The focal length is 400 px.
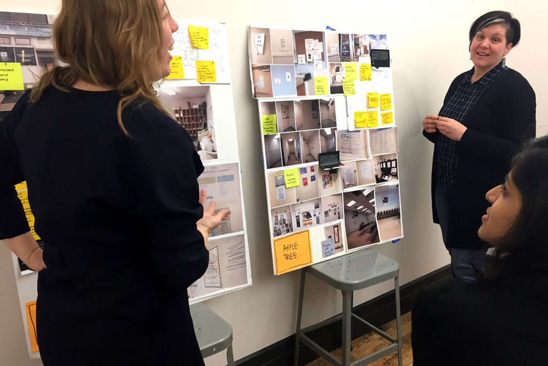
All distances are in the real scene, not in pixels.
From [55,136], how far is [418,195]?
7.23ft

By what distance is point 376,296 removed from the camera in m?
2.41

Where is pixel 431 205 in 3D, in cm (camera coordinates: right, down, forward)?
(98, 14, 253)

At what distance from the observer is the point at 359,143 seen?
1973 millimetres

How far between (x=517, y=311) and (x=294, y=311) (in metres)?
1.43

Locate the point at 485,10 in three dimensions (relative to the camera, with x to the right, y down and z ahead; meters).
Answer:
(1.42, -1.15, 2.72)

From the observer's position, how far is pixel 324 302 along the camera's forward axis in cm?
217

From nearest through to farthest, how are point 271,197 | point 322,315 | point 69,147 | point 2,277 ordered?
point 69,147 < point 2,277 < point 271,197 < point 322,315

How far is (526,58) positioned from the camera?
2826 millimetres

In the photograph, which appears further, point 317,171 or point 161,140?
point 317,171

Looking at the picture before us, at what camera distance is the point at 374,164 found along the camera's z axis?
6.70 ft

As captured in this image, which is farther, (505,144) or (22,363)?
(505,144)

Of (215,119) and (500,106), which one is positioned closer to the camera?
(215,119)

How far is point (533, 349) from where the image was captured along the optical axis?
692mm

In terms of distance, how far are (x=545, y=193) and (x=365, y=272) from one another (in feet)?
3.63

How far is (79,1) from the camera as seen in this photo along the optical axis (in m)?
0.73

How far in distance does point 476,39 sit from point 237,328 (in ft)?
5.86

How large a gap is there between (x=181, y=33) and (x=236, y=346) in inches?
54.2

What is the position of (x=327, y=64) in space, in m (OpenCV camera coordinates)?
(0.24, -0.54, 1.83)

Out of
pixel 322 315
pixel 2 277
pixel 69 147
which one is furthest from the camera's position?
pixel 322 315

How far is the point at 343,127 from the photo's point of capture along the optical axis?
1922 millimetres

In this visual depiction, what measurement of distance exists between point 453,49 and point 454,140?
0.91 meters

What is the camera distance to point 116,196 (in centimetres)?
73
